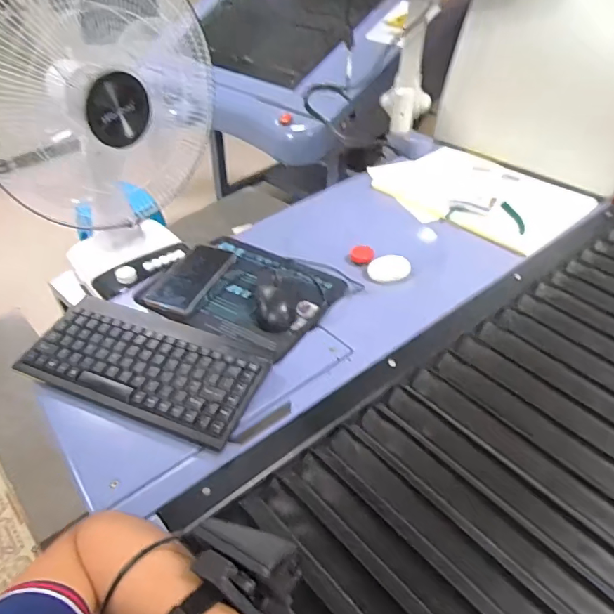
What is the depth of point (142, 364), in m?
0.587
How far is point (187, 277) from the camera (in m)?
0.741
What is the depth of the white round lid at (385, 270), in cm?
76.9
